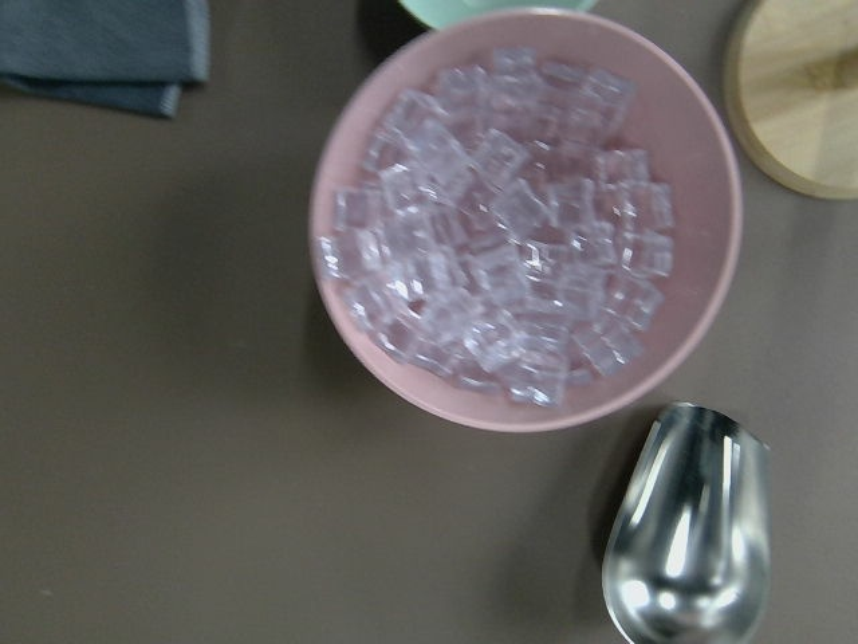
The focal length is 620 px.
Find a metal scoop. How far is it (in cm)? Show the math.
Location: (687, 564)
Edge pixels: (614, 523), (768, 523)
Size in the image = 768 - 614 = 154 px
Physical size ≈ 9.5 cm
Depth = focal length × physical size / size in the image = 620 × 9.5 / 154 = 38.2 cm
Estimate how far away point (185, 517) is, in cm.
40.0
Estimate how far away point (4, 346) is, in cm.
39.5
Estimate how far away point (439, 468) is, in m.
0.40
